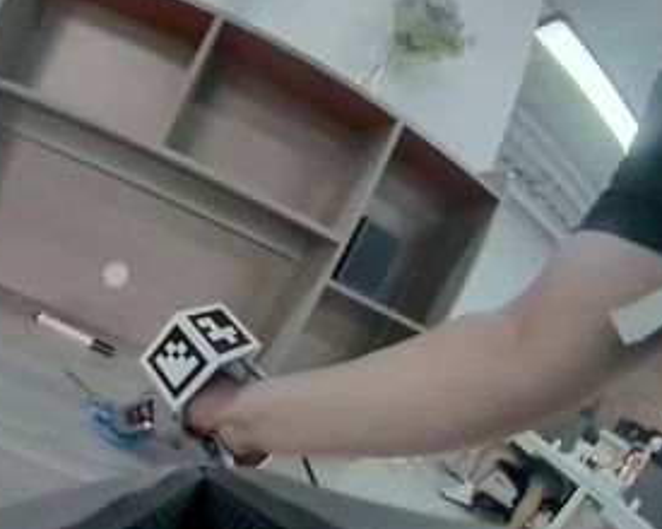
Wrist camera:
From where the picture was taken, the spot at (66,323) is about 476 millimeters away.
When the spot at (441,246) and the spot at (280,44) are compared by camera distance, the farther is the spot at (441,246).
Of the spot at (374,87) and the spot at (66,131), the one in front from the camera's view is the spot at (66,131).
